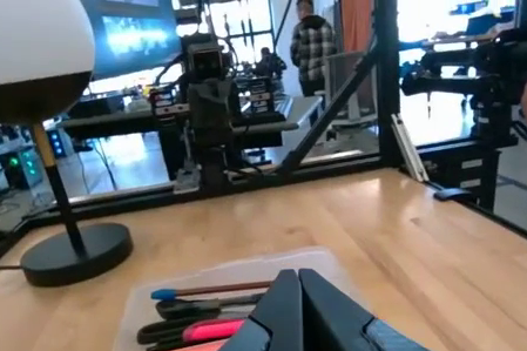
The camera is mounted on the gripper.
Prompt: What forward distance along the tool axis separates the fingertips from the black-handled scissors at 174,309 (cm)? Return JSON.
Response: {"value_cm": 22.2}

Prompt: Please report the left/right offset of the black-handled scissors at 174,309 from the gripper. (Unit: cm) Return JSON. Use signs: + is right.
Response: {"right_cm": -9.4}

